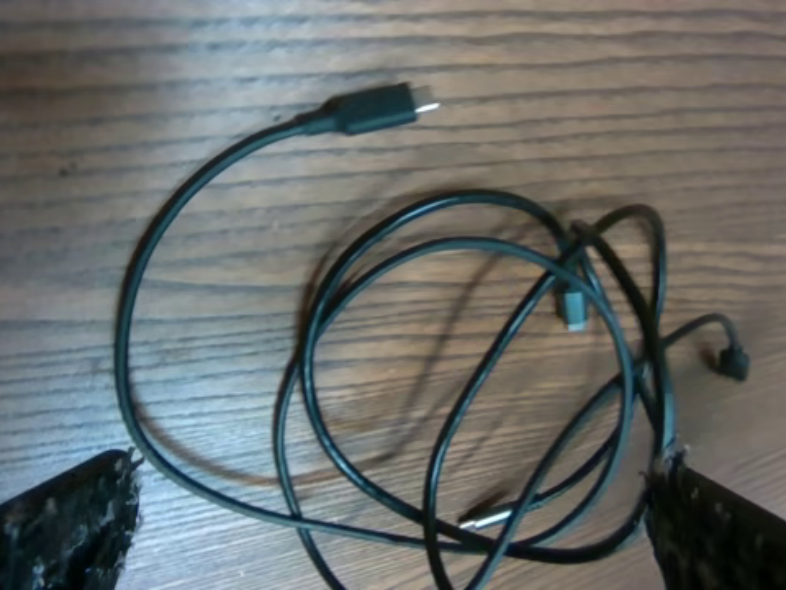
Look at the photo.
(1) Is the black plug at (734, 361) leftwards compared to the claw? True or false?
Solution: False.
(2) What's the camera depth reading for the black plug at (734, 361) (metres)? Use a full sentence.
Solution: The black plug at (734, 361) is at a depth of 0.286 m.
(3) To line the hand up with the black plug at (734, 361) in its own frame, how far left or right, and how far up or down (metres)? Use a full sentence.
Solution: Move the gripper 0.182 m to the right and 0.085 m down.
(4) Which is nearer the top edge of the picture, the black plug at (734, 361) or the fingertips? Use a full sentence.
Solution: The black plug at (734, 361) is nearer the top of the picture than the fingertips.
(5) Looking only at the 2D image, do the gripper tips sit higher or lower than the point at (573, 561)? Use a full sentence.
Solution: The gripper tips are higher in the 2D image.
